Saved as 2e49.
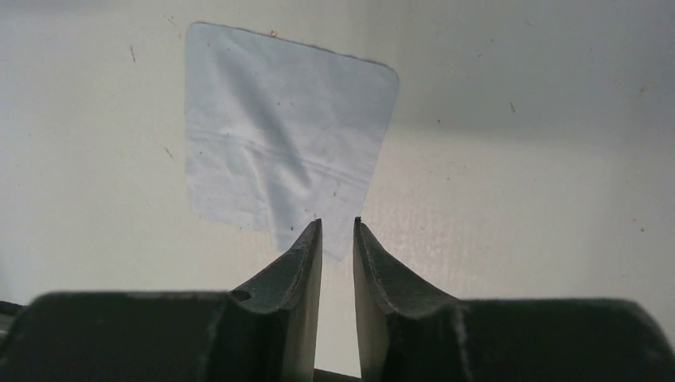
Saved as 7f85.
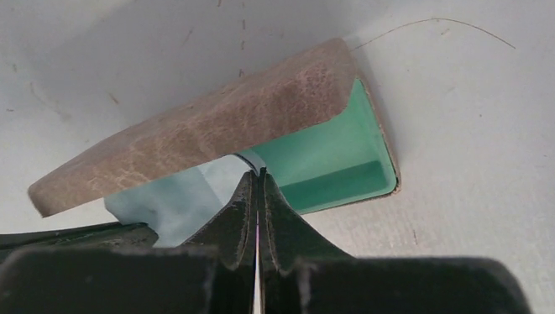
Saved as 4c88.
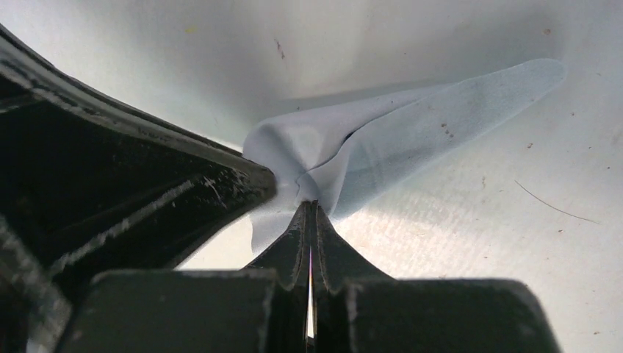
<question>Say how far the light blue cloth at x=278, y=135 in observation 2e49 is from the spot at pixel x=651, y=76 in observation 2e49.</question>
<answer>About 203 millimetres apart.</answer>
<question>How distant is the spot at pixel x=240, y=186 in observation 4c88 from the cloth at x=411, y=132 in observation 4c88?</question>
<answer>roughly 72 millimetres</answer>
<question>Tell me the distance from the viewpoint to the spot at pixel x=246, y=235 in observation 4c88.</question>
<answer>The camera is 185 millimetres from the spot at pixel x=246, y=235 in observation 4c88.</answer>
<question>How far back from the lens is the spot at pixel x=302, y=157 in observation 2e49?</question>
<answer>The spot at pixel x=302, y=157 in observation 2e49 sits about 225 millimetres away.</answer>
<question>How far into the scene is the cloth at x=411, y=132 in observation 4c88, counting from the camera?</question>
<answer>Estimated at 128 millimetres.</answer>
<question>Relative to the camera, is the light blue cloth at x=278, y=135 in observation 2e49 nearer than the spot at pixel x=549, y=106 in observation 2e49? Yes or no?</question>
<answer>no</answer>
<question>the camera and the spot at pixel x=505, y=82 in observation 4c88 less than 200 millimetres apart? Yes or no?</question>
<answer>yes</answer>
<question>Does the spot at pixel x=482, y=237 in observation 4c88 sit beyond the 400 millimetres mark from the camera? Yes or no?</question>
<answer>no</answer>
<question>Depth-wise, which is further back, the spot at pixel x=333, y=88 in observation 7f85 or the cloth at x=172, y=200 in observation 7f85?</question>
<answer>Farther: the cloth at x=172, y=200 in observation 7f85</answer>
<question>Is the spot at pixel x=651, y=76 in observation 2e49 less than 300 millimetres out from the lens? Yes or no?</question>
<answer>yes</answer>
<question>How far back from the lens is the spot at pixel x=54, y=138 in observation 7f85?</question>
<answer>Estimated at 267 millimetres.</answer>
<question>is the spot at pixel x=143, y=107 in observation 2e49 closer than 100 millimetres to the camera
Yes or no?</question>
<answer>no</answer>
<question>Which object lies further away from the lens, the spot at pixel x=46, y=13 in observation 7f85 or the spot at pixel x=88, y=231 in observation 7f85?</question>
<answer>The spot at pixel x=46, y=13 in observation 7f85 is farther.</answer>
